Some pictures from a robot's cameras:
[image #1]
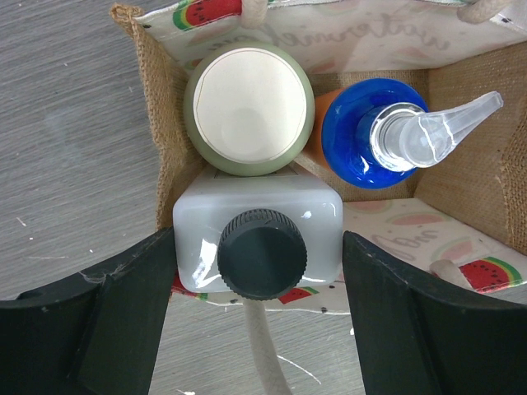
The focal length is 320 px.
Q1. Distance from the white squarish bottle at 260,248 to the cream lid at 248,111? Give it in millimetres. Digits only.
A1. 56

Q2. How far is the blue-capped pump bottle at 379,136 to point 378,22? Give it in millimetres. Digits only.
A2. 99

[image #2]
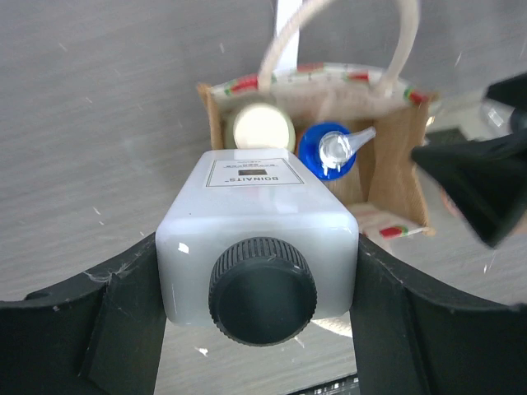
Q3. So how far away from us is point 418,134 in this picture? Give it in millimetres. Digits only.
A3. 305

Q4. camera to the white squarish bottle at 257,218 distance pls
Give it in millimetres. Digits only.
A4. 111

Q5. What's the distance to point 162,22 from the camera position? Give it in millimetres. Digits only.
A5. 415

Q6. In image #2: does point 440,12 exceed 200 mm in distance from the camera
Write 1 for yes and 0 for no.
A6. 1

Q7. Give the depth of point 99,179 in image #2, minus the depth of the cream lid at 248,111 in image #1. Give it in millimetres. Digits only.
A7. 298

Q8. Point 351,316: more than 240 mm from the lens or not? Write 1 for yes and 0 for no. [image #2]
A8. 0

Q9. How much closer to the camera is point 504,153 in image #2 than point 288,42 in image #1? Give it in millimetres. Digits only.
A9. 45

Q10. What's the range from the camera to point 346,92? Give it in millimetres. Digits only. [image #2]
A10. 338

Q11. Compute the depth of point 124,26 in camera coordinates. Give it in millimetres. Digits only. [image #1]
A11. 130

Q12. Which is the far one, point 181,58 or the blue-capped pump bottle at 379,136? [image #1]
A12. point 181,58

